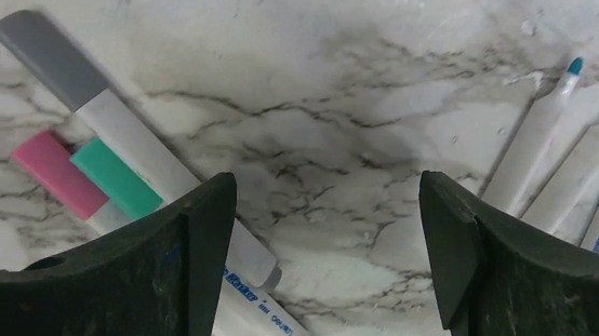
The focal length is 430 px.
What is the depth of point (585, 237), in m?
0.184
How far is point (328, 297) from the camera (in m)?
0.179
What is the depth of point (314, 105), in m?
0.147
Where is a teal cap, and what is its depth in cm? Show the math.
Location: (96, 160)
Opposite edges: (104, 193), (129, 167)
Apparent size = √((129 - 104)² + (193 - 167)²) = 36 px
Actual size ≈ 1.1 cm
Distance from the camera = focal length · actual size / apparent size = 430 · 1.1 / 36 = 13.1 cm
